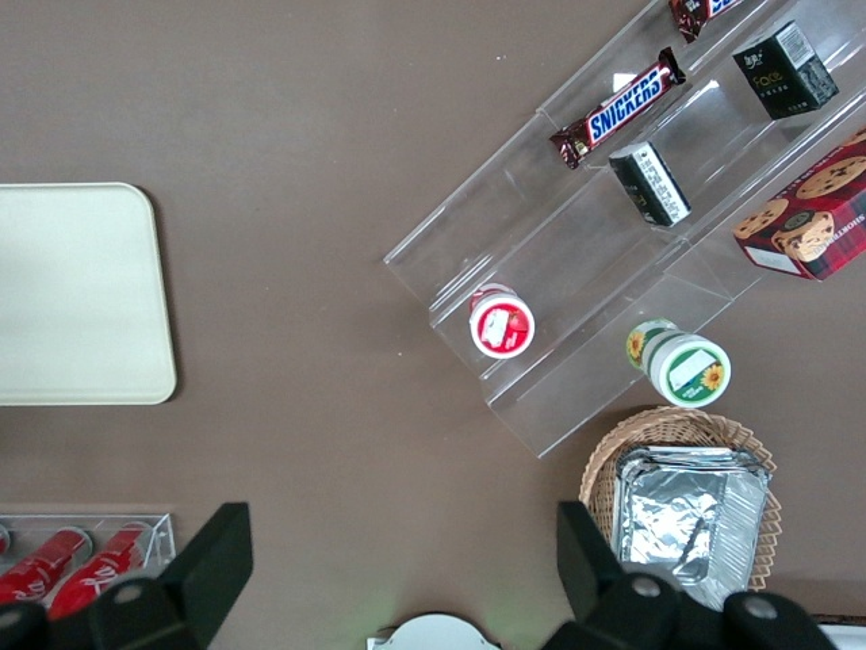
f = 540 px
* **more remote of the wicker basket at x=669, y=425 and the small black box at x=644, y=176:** the wicker basket
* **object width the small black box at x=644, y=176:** 38 mm
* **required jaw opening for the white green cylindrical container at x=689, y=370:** 48 mm
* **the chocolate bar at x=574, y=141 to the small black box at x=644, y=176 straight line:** 95 mm
